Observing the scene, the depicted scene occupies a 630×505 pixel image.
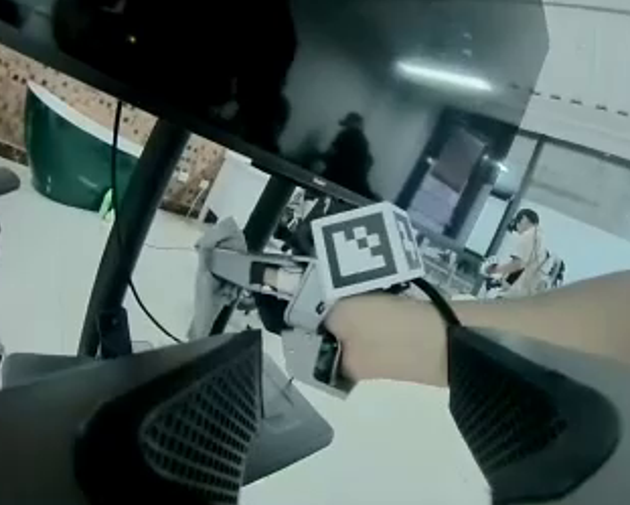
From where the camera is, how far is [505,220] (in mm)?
3093

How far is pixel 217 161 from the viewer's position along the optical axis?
10.255ft

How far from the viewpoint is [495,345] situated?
0.073 meters

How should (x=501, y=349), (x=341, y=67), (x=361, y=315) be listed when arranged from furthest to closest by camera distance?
(x=341, y=67) > (x=361, y=315) > (x=501, y=349)

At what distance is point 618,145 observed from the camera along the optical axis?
2162 mm

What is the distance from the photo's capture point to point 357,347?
0.819 feet

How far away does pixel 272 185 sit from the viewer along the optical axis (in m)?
0.518

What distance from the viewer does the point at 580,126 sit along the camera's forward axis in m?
2.390

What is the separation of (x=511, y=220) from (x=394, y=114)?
340.9cm

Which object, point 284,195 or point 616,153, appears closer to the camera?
point 284,195

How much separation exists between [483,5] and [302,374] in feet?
2.047

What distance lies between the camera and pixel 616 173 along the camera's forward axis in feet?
7.596

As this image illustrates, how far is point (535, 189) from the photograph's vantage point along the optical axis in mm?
2906

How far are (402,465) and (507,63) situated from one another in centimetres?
164.6

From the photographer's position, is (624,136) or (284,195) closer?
(284,195)

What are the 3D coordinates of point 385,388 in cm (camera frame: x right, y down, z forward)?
(42.2, 86.5, 187.8)

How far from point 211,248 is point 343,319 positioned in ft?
0.500

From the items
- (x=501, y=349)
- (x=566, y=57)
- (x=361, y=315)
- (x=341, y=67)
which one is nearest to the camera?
(x=501, y=349)

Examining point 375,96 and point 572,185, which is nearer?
point 375,96

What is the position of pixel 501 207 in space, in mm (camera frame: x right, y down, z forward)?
(2154, -451, 3128)

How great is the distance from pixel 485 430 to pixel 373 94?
0.369 m

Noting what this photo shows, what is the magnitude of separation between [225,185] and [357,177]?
3.009 meters

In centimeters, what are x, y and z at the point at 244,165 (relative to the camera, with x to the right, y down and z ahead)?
(-76.3, -89.5, 312.3)
